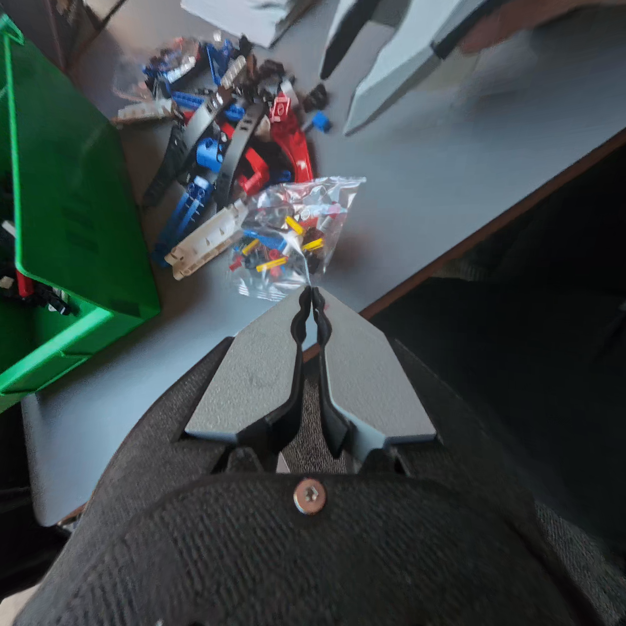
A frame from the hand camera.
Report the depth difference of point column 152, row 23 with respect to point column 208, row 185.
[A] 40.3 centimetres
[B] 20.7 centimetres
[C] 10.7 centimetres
C
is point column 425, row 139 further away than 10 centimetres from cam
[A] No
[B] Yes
B
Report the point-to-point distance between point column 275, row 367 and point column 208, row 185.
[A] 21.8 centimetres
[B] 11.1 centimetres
A
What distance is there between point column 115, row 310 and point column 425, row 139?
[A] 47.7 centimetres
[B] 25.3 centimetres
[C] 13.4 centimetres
B
